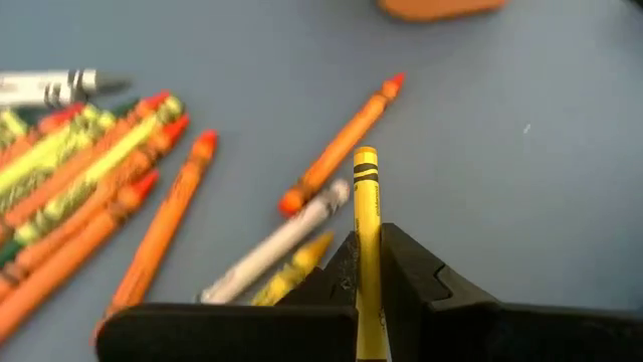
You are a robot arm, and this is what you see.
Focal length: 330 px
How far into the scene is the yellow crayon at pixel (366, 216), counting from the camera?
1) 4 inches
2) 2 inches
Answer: 1) 4 inches
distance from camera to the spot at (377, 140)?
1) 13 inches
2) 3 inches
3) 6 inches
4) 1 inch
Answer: 3) 6 inches
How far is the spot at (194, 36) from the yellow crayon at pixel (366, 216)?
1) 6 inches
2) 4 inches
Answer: 1) 6 inches
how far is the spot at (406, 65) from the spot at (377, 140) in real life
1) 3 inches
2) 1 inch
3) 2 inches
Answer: 3) 2 inches
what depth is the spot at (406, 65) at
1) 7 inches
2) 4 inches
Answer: 1) 7 inches
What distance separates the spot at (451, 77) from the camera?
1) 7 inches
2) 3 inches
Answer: 1) 7 inches
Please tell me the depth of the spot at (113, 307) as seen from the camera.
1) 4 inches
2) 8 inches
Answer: 1) 4 inches
